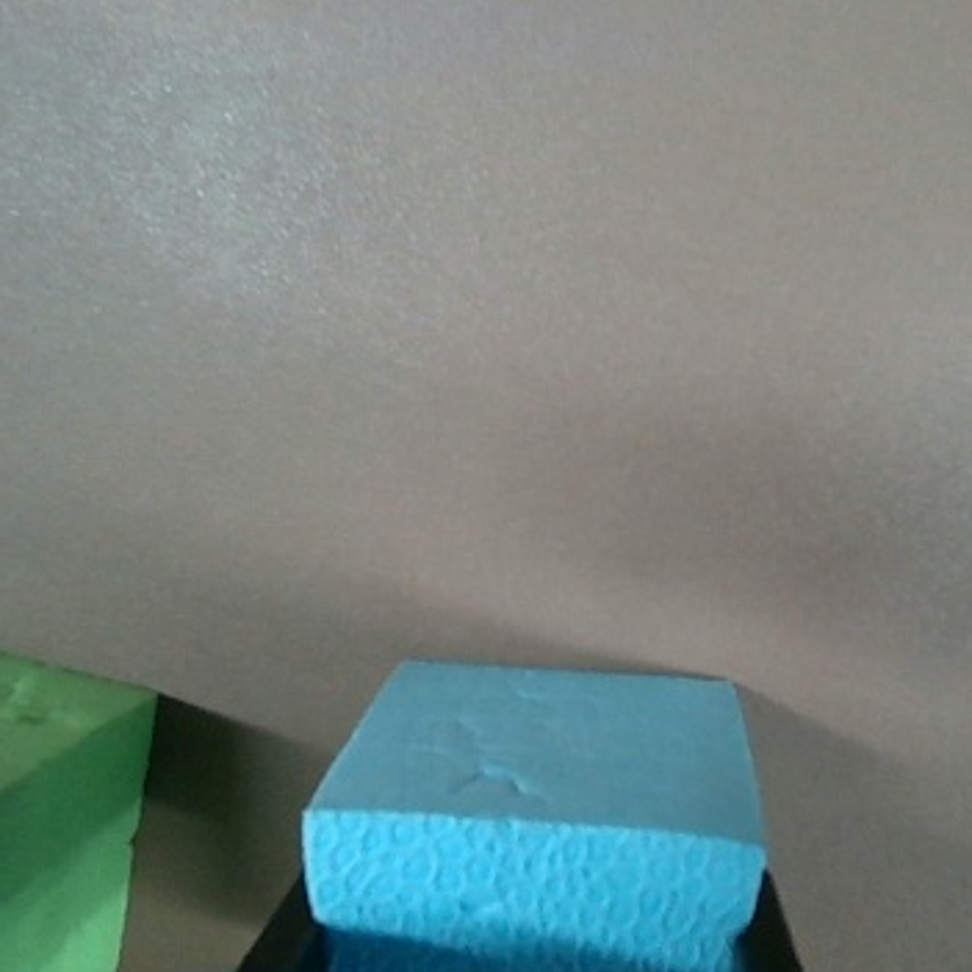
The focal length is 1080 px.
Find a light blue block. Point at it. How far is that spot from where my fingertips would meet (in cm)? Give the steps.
Where the fingertips would meet: pixel (536, 954), depth ≈ 16.4 cm
Light blue block: pixel (535, 857), depth ≈ 13.2 cm
Forward = object depth - fingertip depth = 13.2 - 16.4 = -3.2 cm
Right of the fingertips ≈ 0.2 cm
Down from the fingertips ≈ -2.4 cm
Total distance = √(forward² + right² + down²) = √((-3.2)² + 0.2² + (-2.4)²) = 4.0 cm
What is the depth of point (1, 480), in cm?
18.8
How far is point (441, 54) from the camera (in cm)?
17.2
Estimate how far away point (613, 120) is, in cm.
17.3
